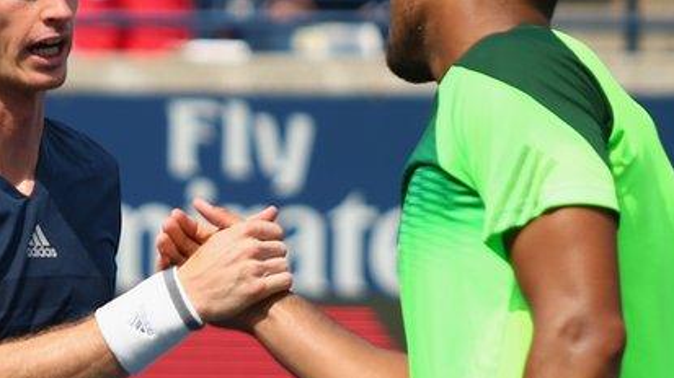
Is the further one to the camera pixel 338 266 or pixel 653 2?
pixel 653 2

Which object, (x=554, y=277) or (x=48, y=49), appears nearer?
(x=554, y=277)

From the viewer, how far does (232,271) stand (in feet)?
25.4

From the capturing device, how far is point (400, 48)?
24.0 feet

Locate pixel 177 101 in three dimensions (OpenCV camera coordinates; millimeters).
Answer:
(-662, -361, 17505)

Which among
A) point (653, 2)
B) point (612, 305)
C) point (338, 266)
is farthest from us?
point (653, 2)

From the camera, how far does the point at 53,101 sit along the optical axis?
17.4 m

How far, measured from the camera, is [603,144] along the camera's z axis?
6593mm

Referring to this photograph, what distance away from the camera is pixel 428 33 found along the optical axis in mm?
7204

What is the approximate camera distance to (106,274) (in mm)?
8511

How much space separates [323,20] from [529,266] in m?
12.4

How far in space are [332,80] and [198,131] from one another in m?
0.67

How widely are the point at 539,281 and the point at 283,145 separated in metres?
11.0

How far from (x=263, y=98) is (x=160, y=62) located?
0.54 metres

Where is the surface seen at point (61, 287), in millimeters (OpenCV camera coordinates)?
(-536, 192, 8213)

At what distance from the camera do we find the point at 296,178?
687 inches

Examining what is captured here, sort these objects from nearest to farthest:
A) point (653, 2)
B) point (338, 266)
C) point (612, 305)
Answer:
point (612, 305), point (338, 266), point (653, 2)

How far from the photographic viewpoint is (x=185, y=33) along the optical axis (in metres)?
19.4

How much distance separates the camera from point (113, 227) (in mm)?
8722

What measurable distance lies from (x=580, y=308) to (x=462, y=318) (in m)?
0.41

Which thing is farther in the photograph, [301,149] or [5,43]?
[301,149]

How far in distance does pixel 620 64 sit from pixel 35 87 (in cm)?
980

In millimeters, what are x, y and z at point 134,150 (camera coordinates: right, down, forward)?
(-834, -158, 17442)
